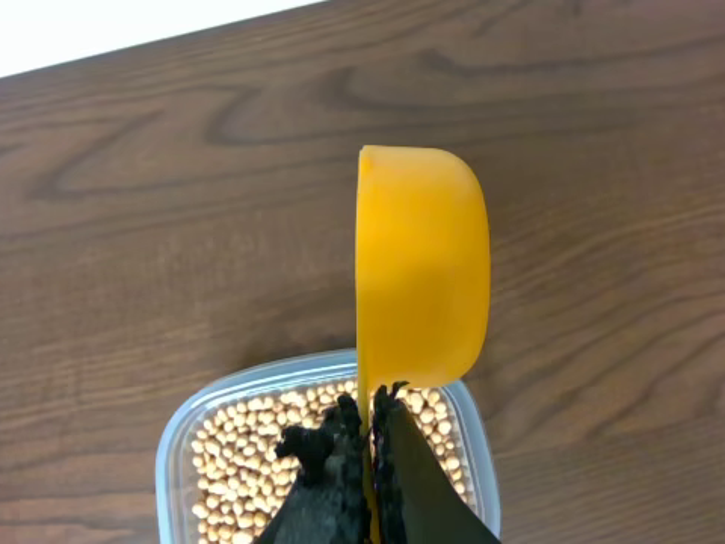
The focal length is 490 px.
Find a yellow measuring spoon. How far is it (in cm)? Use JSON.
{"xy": [420, 221], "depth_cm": 9.7}
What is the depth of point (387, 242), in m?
0.094
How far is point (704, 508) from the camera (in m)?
0.278
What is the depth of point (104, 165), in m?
0.362
